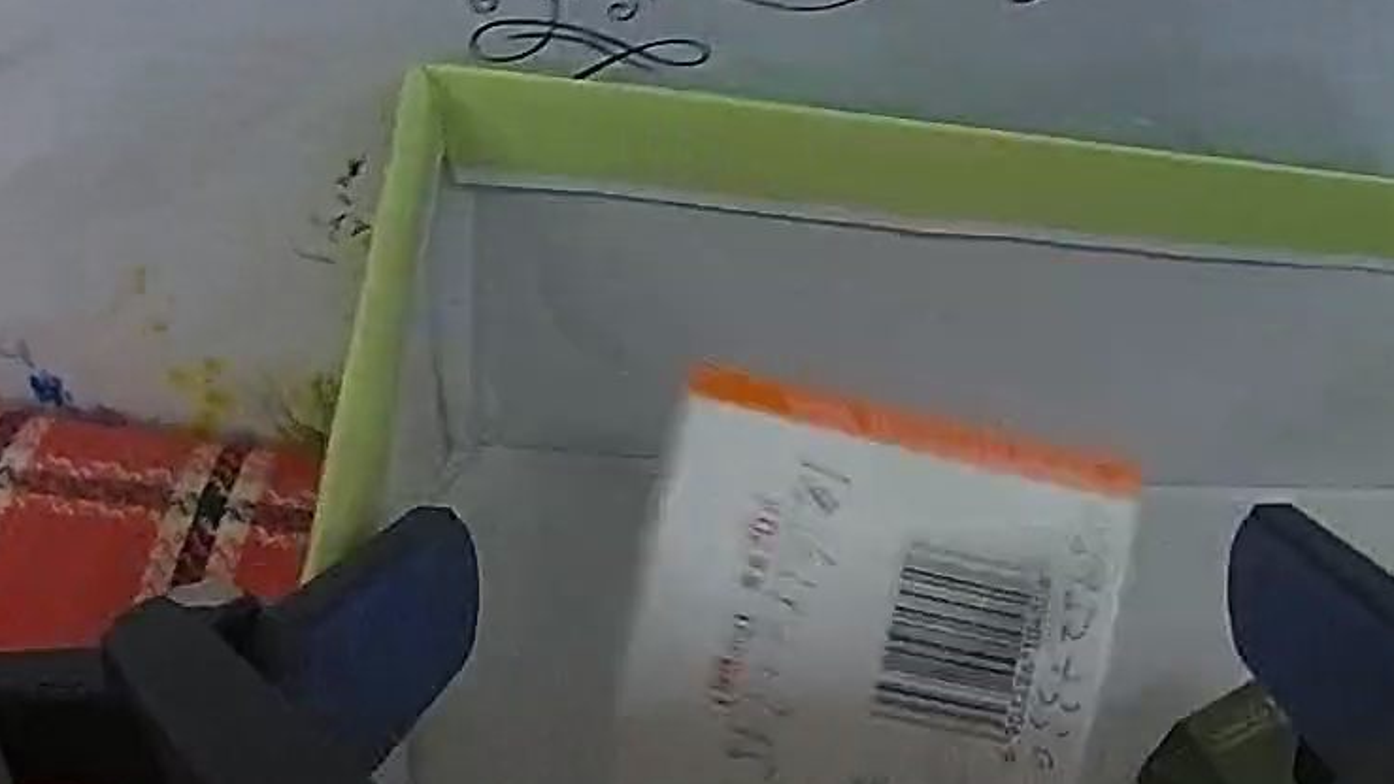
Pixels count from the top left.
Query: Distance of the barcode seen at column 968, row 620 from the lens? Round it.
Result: It's roughly 14 cm from the lens.
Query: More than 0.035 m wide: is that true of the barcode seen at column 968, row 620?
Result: No.
